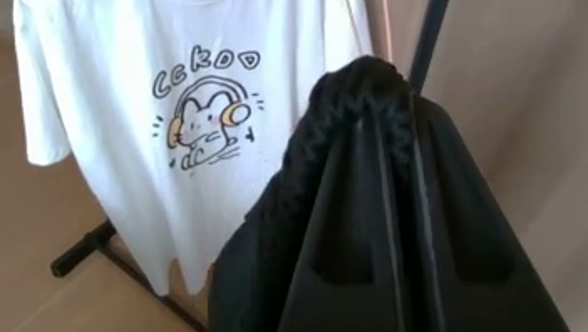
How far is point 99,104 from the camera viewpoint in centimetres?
76.3

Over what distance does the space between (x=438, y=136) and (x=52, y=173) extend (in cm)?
175.3

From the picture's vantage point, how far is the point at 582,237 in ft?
2.943

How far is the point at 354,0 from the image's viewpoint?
0.764 meters

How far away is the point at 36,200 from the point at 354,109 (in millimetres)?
1703

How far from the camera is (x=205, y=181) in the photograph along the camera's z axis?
0.989 m

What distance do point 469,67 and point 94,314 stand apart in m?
1.108

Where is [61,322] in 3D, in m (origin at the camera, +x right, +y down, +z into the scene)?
(-0.559, 0.380, 1.417)

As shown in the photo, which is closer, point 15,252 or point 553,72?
point 553,72

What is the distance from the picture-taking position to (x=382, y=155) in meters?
0.103

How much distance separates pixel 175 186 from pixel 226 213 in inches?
7.22

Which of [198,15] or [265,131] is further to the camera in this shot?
[265,131]

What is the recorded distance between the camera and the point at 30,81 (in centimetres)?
70.7

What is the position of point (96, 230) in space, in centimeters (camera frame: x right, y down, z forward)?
(-52.9, 17.3, 156.3)

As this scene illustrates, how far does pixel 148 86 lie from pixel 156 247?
1.198 ft

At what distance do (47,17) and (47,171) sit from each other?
1154 mm

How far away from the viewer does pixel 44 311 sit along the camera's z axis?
1433mm

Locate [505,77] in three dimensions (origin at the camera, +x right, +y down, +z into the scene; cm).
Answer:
(32.6, -13.5, 80.1)

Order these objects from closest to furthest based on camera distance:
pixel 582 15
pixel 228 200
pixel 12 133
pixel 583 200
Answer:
pixel 582 15
pixel 583 200
pixel 228 200
pixel 12 133

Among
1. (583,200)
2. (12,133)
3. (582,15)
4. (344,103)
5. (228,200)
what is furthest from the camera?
(12,133)

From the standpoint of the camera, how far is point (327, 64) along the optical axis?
2.744 ft

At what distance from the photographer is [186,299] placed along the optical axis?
58.26 inches

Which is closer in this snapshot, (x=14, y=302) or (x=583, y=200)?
(x=583, y=200)
